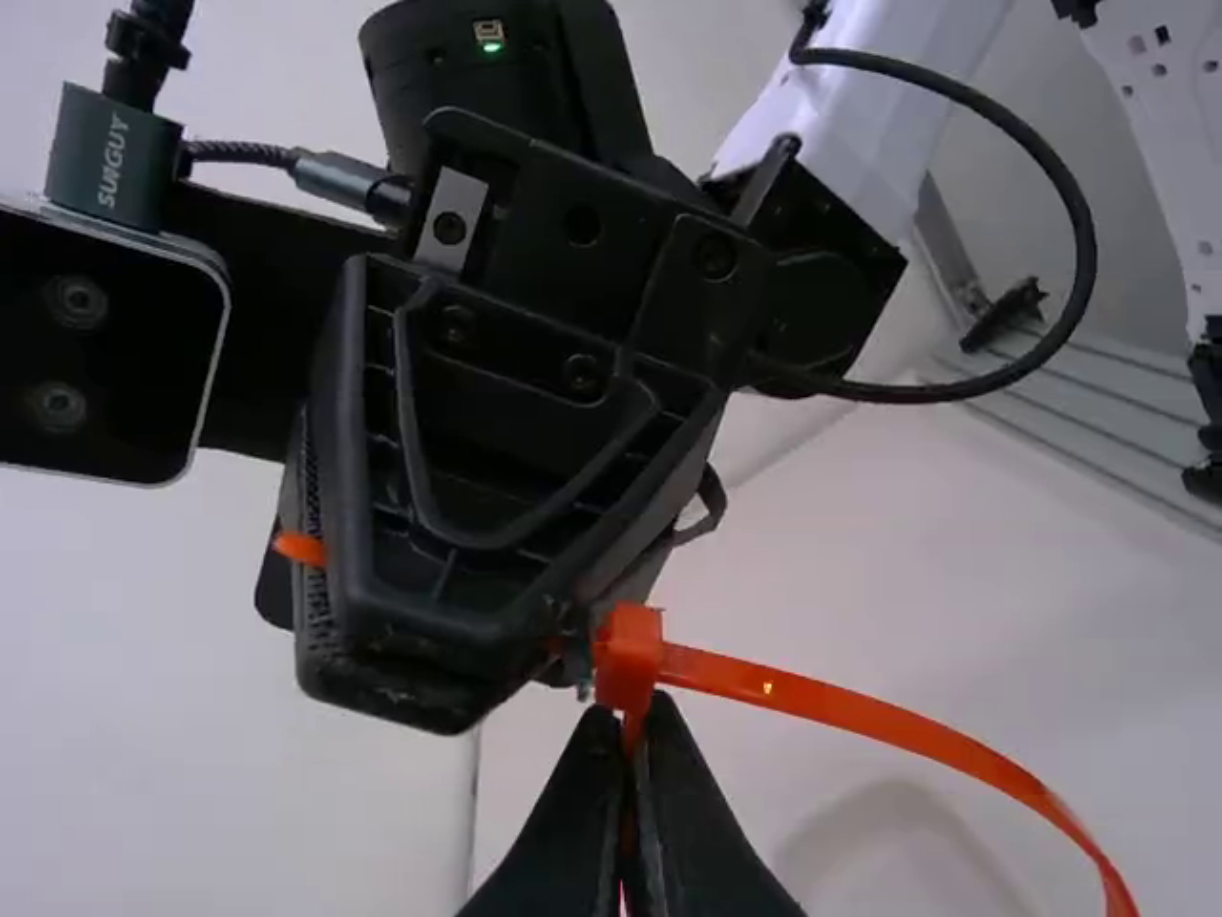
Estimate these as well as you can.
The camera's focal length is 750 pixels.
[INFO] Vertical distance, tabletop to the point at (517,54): 485 mm
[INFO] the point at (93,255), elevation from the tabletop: 490 mm
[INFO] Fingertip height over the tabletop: 399 mm
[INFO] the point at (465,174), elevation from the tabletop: 466 mm
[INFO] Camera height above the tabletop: 459 mm
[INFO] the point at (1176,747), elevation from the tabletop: 0 mm
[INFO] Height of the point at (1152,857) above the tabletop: 0 mm
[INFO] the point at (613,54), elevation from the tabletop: 472 mm
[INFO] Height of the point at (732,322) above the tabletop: 419 mm
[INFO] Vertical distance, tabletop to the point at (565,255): 444 mm
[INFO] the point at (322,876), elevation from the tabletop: 148 mm
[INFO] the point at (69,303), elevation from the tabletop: 487 mm
